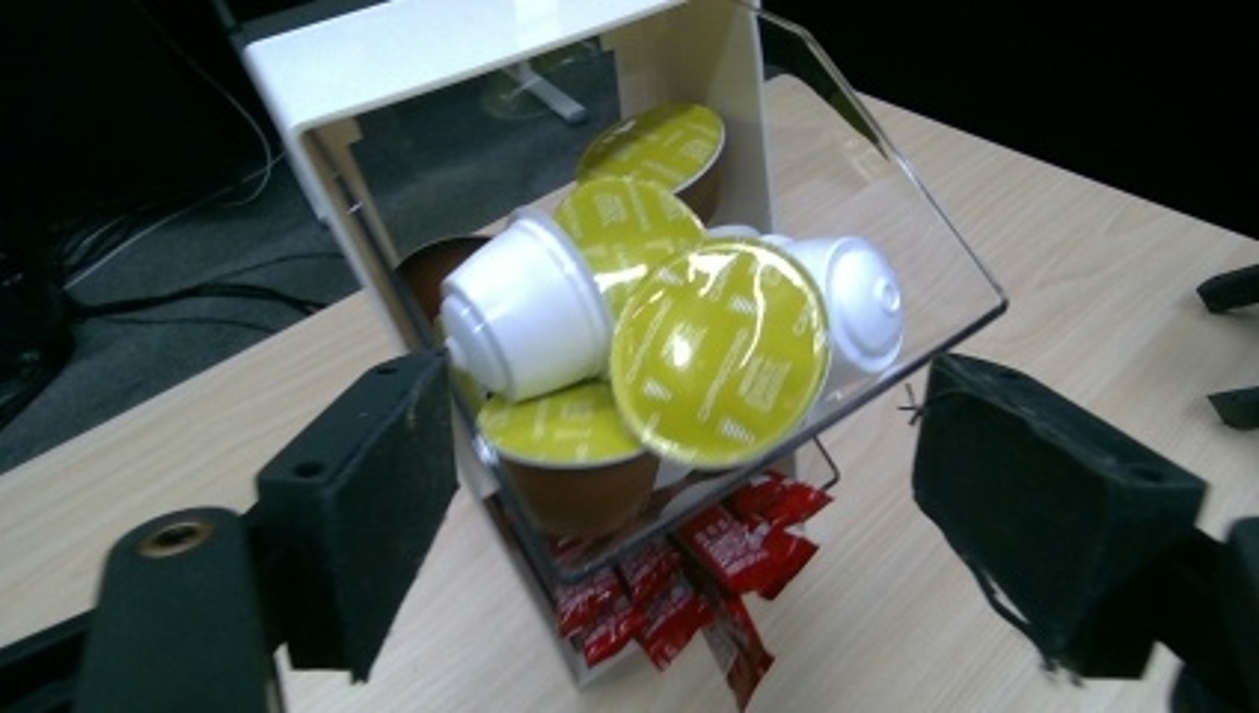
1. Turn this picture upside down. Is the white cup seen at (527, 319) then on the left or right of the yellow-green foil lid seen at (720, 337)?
right
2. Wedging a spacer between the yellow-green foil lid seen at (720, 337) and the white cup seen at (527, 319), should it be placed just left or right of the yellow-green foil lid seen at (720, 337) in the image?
left
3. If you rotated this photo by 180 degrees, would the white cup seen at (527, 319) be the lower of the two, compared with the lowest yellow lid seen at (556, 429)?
yes
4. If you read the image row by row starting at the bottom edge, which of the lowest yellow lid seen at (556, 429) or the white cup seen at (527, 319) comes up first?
the lowest yellow lid
